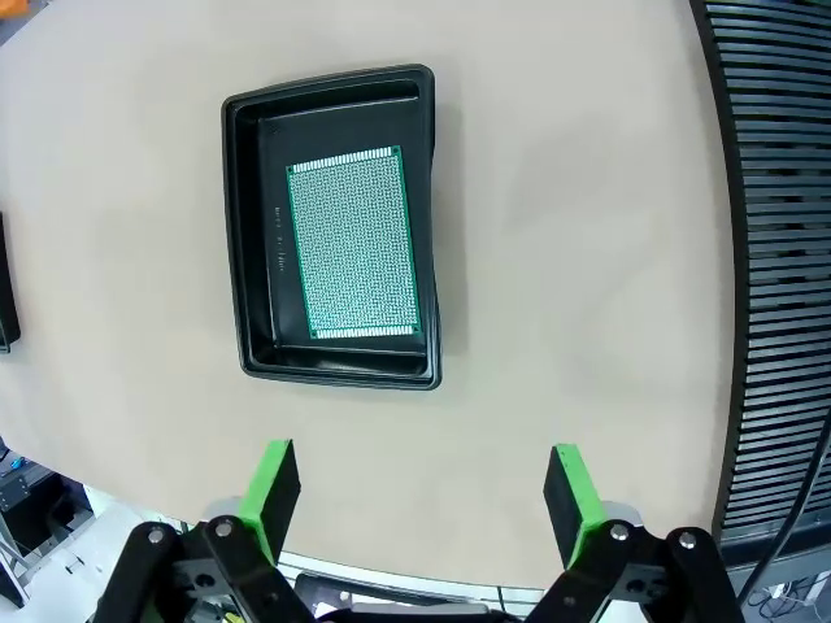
The longest visible dimension of the board seen at (352, 243) is 120 millimetres.
The distance from the camera to the board seen at (352, 243) is 296 millimetres.
